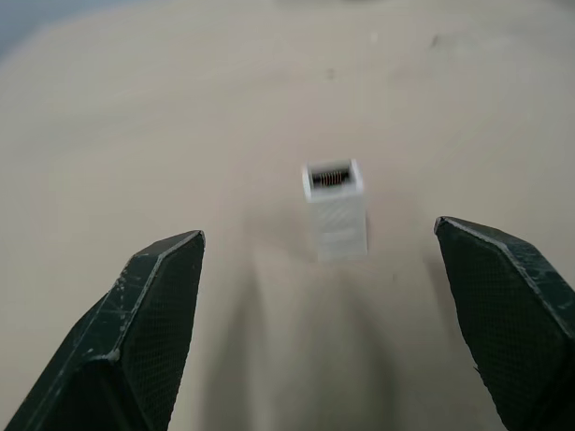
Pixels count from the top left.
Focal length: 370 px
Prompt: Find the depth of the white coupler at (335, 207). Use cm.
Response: about 12.0 cm

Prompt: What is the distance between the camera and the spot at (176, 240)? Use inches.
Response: about 3.5 in

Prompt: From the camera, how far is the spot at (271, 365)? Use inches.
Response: about 4.4 in

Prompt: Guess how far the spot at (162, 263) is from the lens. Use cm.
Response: about 7.3 cm

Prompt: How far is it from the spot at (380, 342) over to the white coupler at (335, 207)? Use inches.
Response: about 1.7 in

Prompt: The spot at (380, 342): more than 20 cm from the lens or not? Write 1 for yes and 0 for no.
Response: 0

